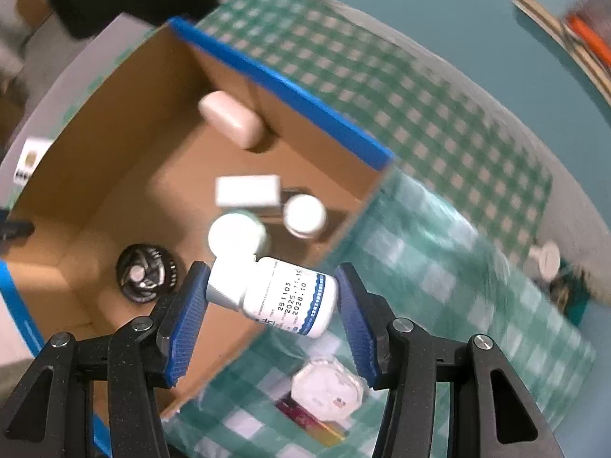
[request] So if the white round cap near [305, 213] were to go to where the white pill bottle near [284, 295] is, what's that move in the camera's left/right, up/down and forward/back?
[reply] left: 2.0 centimeters, down: 2.6 centimeters, back: 10.3 centimeters
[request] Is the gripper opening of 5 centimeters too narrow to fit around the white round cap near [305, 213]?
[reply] nope
